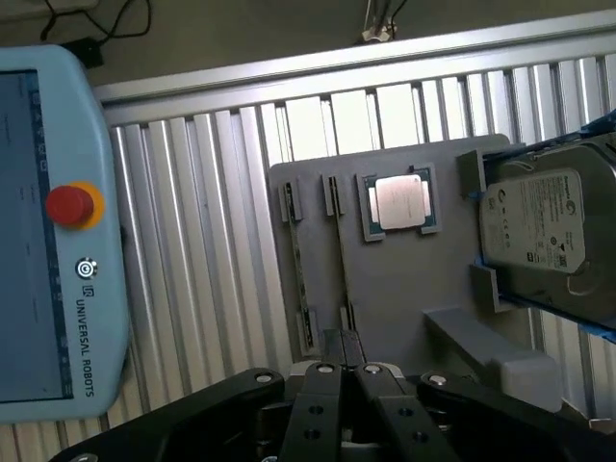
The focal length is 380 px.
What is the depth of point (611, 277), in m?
0.188
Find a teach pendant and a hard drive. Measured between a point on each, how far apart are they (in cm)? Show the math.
Teach pendant: pixel (47, 242), depth: about 29.7 cm
Hard drive: pixel (544, 225), depth: about 23.4 cm
Offset in the image plane: about 35.3 cm
Depth offset = 29.7 - 23.4 = 6.3 cm
Distance = sqrt(offset in the image plane^2 + depth offset^2) = sqrt(35.3^2 + 6.3^2) = 35.9 cm
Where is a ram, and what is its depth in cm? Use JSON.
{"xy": [341, 259], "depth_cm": 32.3}
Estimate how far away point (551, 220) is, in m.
0.227
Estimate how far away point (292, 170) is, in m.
0.325
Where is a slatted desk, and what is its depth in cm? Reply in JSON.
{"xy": [192, 251], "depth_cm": 33.4}
